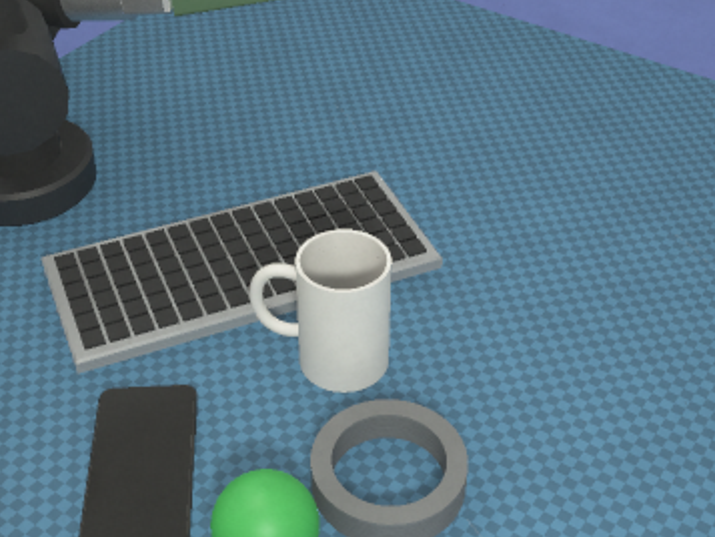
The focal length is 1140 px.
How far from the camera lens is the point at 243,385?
84.0 cm

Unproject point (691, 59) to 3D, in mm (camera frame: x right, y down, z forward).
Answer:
(774, -485, 2629)

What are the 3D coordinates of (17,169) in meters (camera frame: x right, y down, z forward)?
(-0.291, -0.085, 0.967)

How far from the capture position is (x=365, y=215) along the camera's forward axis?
3.158ft

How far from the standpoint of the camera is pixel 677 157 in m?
1.05

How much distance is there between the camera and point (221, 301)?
88.2cm

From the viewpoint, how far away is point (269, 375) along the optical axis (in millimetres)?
848

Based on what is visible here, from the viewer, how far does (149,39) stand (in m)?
1.22

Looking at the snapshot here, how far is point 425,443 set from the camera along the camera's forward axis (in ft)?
2.60

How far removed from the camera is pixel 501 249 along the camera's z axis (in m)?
0.96

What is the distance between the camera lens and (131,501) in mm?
752

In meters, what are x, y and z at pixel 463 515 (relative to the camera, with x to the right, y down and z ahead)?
(0.069, 0.161, 0.756)
